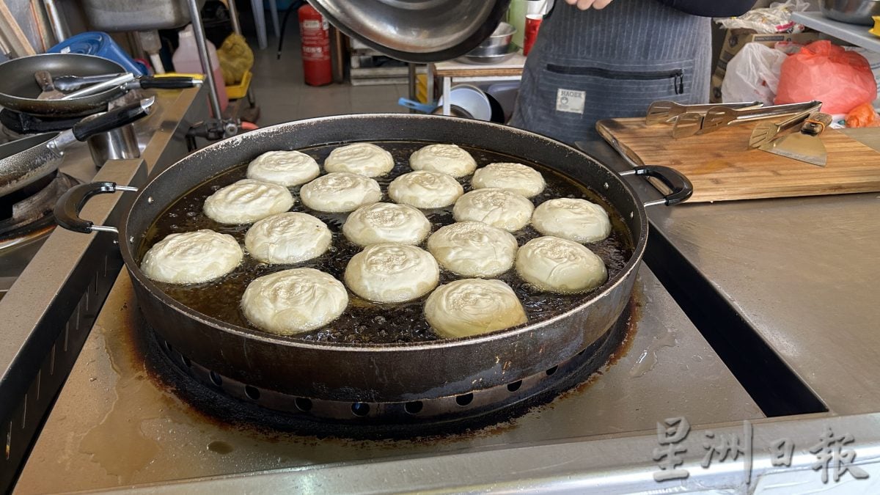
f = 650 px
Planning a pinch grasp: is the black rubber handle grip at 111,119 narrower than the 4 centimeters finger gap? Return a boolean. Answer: true
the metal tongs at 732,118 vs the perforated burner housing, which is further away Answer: the metal tongs
